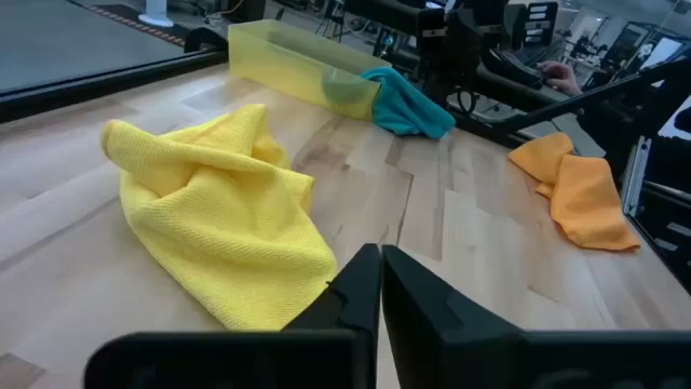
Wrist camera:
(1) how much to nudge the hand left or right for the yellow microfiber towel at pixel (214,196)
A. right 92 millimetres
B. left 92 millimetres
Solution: B.
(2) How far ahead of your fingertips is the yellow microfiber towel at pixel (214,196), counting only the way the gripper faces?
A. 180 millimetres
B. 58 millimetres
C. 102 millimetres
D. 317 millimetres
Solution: C.
